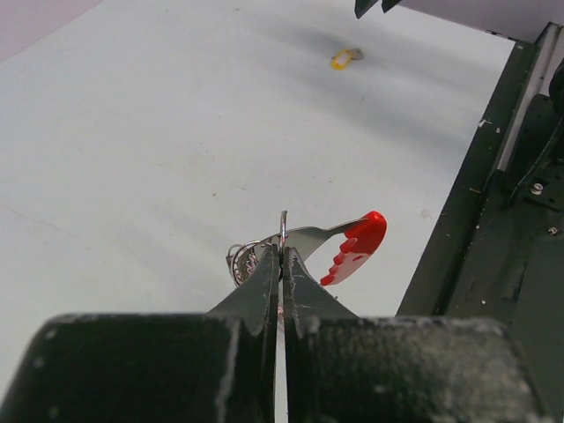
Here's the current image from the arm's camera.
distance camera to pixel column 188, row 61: 554 mm
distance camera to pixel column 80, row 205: 408 mm
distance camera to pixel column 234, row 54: 564 mm
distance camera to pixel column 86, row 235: 387 mm
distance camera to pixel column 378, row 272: 370 mm
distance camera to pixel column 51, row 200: 411 mm
